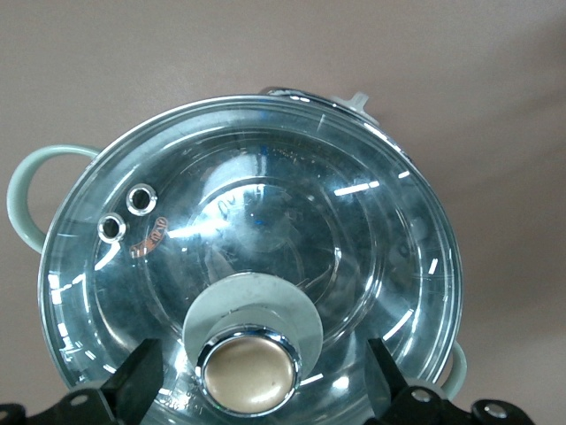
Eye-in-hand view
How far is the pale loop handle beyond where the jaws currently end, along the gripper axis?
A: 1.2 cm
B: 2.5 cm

B

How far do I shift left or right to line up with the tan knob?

0.5 cm to the left

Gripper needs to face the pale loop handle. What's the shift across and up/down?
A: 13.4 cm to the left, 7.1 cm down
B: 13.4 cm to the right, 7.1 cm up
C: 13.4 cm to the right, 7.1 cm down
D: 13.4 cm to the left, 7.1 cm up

D

